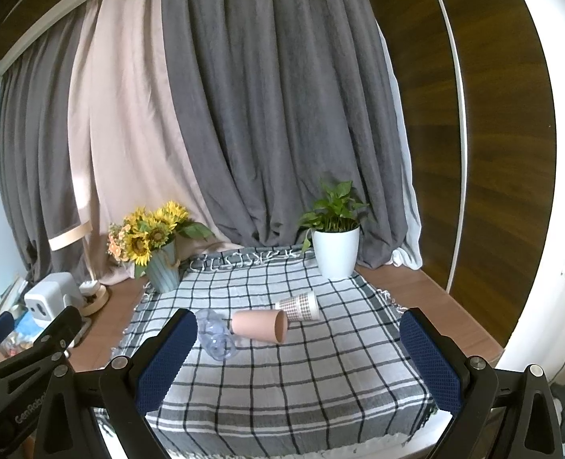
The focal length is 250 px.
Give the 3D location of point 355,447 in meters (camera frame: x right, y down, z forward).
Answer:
(0.143, 0.449, 0.341)

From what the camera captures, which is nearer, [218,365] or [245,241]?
[218,365]

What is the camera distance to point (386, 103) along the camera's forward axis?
1.925ft

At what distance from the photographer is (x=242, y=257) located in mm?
851

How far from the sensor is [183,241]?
81.9 centimetres

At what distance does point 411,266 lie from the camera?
0.704 m

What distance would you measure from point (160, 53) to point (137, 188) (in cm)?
49.6

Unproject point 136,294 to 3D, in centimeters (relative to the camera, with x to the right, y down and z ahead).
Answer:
(-51.4, 22.0, 72.8)

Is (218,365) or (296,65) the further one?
(296,65)

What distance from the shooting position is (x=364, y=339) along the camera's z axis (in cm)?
45.9

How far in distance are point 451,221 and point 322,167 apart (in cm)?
41.1

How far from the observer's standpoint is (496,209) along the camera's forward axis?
0.361 metres

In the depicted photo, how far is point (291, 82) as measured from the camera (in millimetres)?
669

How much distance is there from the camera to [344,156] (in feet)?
2.264

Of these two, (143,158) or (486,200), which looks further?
(143,158)

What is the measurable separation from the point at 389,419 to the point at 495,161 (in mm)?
531

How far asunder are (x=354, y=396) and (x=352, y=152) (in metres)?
0.628
